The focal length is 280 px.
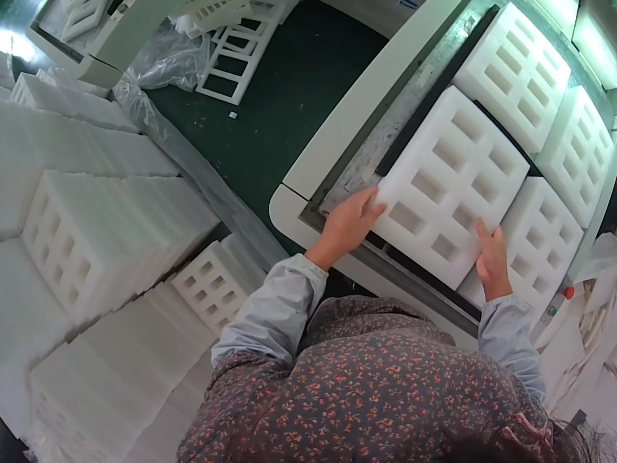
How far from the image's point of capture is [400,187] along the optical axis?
43.6 cm

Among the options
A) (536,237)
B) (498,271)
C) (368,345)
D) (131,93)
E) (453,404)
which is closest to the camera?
(453,404)

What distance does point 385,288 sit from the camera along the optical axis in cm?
51.6

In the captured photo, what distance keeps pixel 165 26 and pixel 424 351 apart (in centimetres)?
188.5

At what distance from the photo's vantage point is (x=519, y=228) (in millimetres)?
444

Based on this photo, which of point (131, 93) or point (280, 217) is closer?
point (280, 217)

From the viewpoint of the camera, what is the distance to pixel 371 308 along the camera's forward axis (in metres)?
0.453

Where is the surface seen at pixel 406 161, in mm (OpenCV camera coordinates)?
(171, -123, 451)

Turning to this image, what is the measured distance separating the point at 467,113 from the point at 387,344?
1.359 feet

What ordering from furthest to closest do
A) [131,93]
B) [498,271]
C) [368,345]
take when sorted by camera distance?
[131,93], [498,271], [368,345]

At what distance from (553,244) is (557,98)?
13.72 inches

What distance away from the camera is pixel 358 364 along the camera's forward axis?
0.698 feet

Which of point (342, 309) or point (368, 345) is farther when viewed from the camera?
point (342, 309)

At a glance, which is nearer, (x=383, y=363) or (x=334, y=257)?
(x=383, y=363)

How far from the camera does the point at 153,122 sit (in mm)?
1143

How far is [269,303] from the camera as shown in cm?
37.6

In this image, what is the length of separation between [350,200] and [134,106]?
138.2 centimetres

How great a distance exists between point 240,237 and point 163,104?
877mm

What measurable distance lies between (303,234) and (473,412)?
0.391 metres

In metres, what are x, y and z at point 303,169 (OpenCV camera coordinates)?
(-0.010, -0.111, 0.487)

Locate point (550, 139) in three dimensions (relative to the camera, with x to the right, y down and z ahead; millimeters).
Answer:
(529, -206, 409)

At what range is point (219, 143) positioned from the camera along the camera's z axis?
4.242 ft

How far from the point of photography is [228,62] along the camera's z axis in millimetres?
1188
